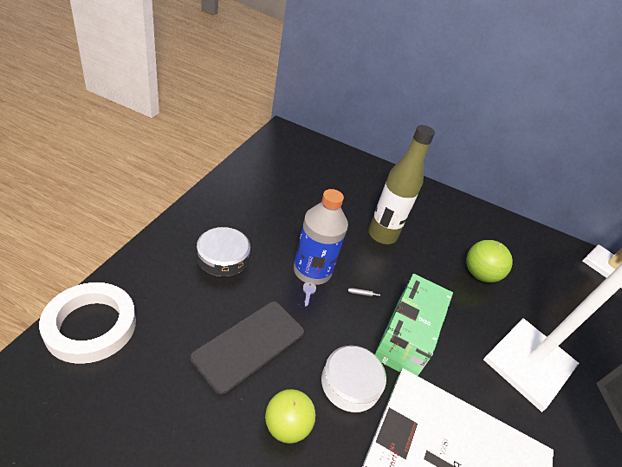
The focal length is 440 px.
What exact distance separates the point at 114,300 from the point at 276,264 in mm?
255

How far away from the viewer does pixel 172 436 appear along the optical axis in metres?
0.53

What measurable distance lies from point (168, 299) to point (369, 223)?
1.333 feet

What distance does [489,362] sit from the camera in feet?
2.21

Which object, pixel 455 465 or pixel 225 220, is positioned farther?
pixel 225 220

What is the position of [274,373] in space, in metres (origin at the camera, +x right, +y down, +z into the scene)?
(-0.051, 0.193, 0.605)

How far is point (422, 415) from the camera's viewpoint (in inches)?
22.98

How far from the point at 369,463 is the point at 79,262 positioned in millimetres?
1380

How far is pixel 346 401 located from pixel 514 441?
0.766 ft

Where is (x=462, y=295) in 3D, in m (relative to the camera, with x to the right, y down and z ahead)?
(0.268, 0.111, 0.774)

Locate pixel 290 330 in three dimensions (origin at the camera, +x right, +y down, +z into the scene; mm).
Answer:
(-30, 144, 650)

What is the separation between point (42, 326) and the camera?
57.0cm

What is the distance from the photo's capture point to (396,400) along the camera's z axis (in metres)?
0.59

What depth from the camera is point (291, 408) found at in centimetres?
51.7

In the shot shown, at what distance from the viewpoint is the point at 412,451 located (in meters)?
0.55

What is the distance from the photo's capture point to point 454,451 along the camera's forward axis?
1.825 ft

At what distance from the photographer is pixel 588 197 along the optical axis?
0.90 meters

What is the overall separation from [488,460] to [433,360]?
152 mm

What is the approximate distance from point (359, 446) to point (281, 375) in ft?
0.44
